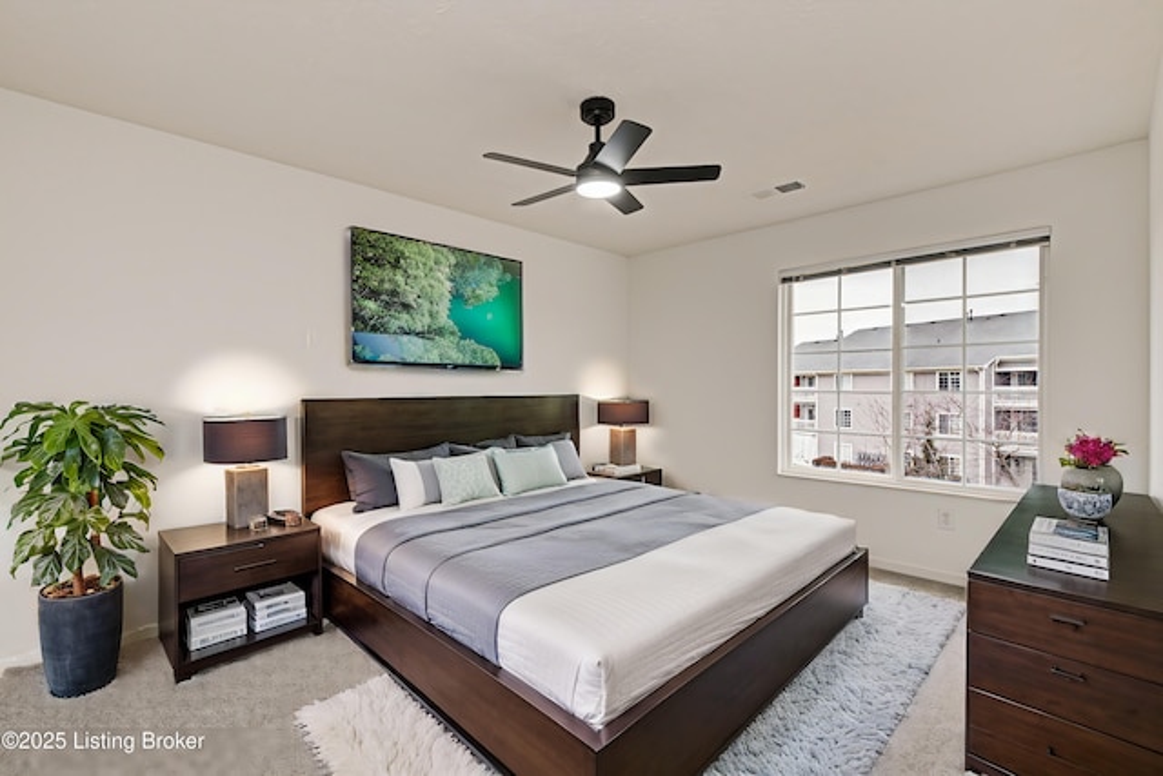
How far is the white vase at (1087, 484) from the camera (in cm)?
218.9
